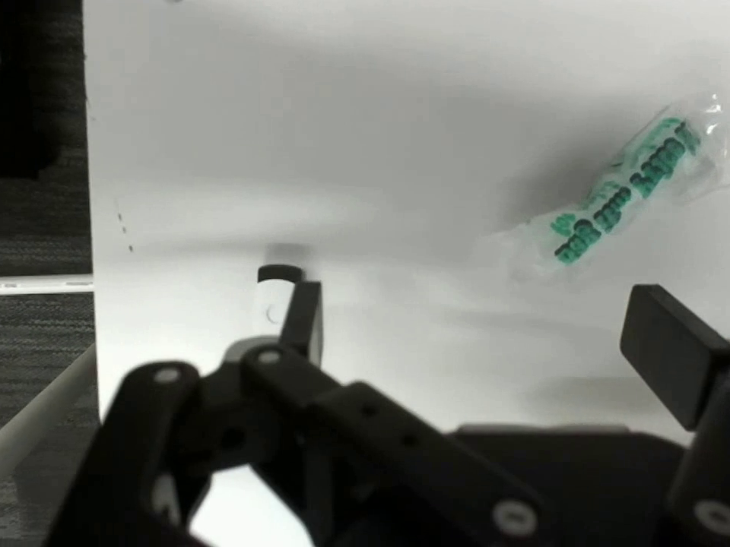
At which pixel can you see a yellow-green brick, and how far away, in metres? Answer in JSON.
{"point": null, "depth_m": null}
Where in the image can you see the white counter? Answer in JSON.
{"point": [376, 114]}
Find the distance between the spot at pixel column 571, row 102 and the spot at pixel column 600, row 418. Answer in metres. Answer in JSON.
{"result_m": 0.136}
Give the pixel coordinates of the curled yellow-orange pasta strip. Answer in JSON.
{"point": null}
